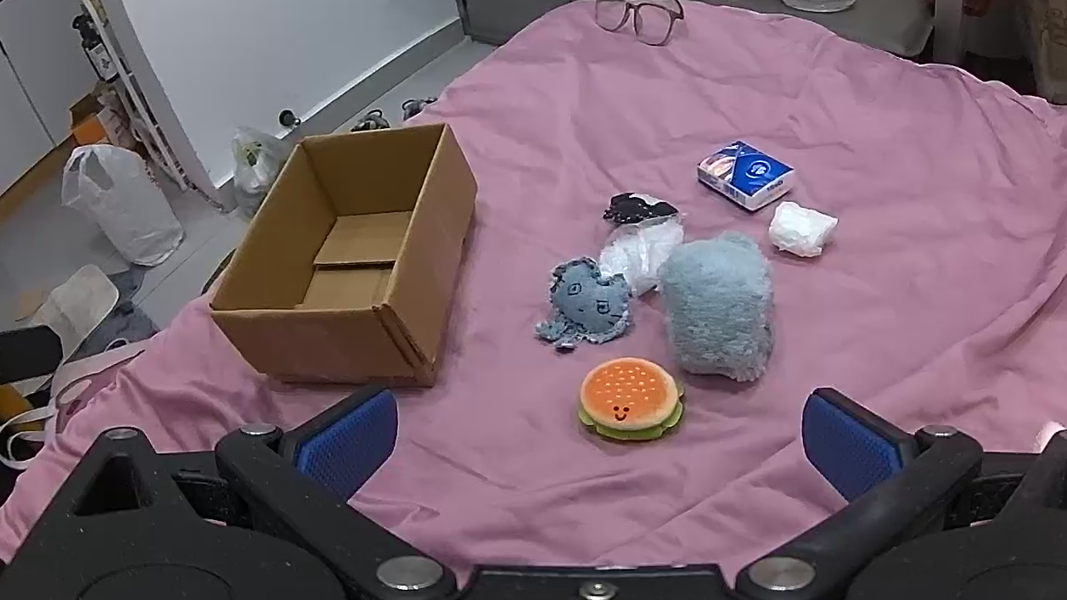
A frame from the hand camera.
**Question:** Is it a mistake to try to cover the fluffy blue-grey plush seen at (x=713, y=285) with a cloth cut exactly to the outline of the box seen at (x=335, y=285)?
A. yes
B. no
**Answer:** B.

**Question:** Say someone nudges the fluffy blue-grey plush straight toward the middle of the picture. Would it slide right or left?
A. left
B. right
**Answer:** A.

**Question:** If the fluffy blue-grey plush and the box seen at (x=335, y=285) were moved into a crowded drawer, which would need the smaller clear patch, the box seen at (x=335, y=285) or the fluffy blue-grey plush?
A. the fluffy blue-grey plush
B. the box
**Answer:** A.

